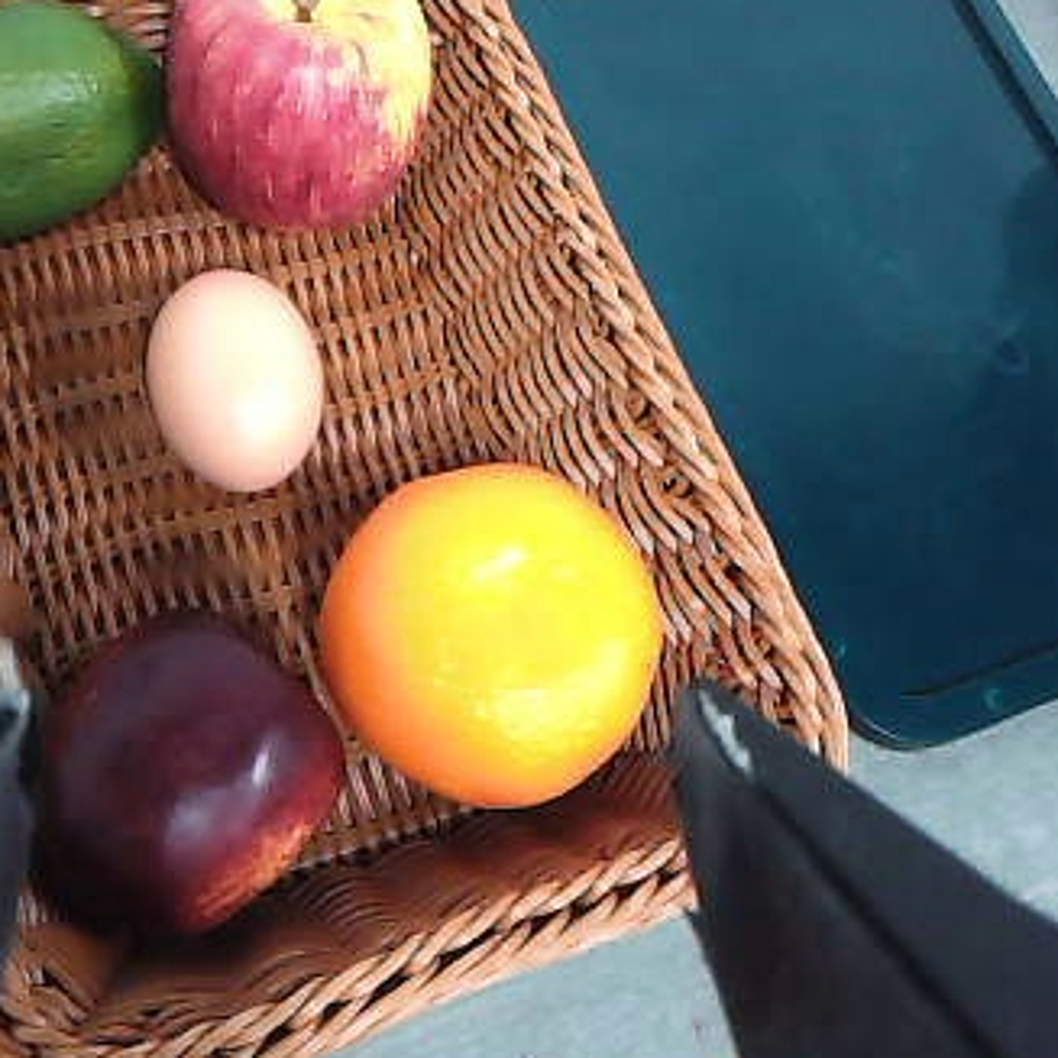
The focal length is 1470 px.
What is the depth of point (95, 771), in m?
0.30
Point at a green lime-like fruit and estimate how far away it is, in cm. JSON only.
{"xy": [1, 121], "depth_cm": 36.6}
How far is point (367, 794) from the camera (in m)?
0.35
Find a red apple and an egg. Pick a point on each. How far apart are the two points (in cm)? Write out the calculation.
Red apple: at (299, 63), depth ~ 36.2 cm
Egg: at (234, 370), depth ~ 35.8 cm
Difference in the image plane ~ 7.8 cm
Depth difference = 36.2 - 35.8 = 0.4 cm
Total distance = sqrt(difference in the image plane**2 + depth difference**2) = sqrt(7.8**2 + 0.4**2) = 7.8 cm
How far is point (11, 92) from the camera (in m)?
0.37
